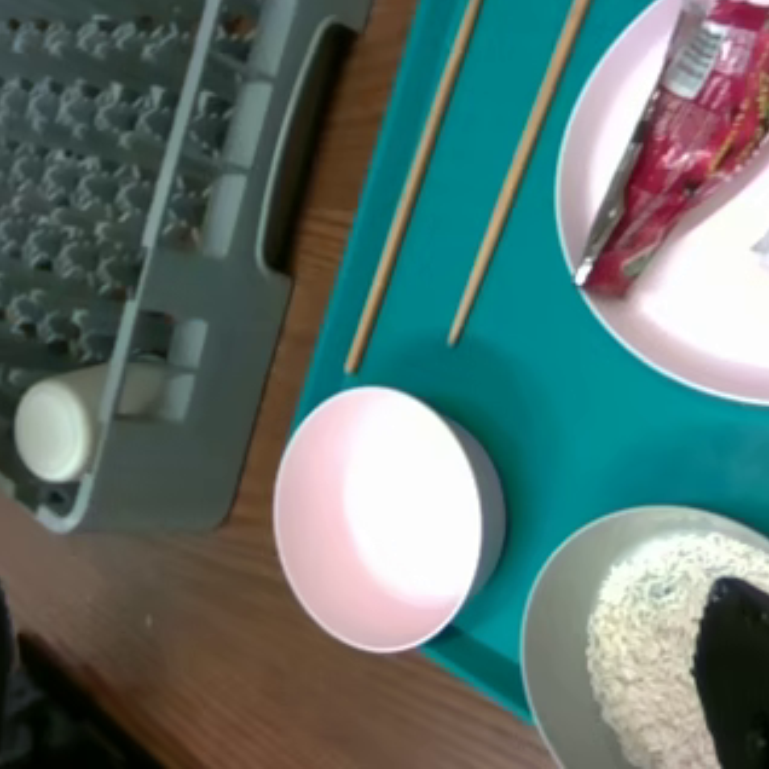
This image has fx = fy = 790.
(1) Someone sees this photo directly on a screen. Which half, right or left, should they look at to find the part of the plate at <726, 322>?
Solution: right
(2) Which side of centre would the plate at <726, 322> appear on in a copy of this photo wrongly mirrored left-to-right twice, right or left?
Solution: right
